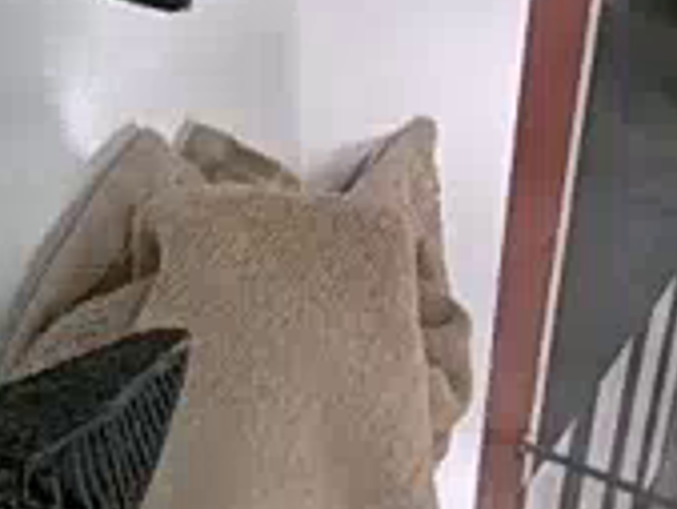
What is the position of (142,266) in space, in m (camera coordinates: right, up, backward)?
(-0.056, -0.003, -0.273)

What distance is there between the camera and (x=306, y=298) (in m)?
0.253

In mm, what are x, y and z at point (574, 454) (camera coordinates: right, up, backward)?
(1229, -1040, -4466)

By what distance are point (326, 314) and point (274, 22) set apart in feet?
0.438

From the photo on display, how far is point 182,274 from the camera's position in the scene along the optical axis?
0.833ft

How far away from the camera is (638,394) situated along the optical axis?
216.80 inches

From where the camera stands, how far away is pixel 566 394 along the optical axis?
4.015m

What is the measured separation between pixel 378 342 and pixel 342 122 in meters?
0.154

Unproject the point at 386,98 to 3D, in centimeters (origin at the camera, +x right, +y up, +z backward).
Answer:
(2.3, 7.4, -41.0)

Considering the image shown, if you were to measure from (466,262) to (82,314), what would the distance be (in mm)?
304

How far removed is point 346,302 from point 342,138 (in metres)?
0.153

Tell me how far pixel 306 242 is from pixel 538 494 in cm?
404.6

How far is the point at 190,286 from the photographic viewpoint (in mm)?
254

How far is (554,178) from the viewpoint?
306.6 cm

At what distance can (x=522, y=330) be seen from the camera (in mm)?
3236

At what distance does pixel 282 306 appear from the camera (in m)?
0.252

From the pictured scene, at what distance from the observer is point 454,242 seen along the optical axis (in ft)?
1.689
